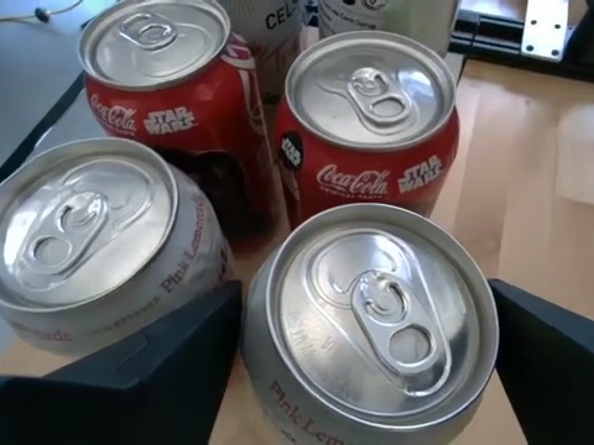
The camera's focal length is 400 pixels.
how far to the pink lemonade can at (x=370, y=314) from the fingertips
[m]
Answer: 0.023
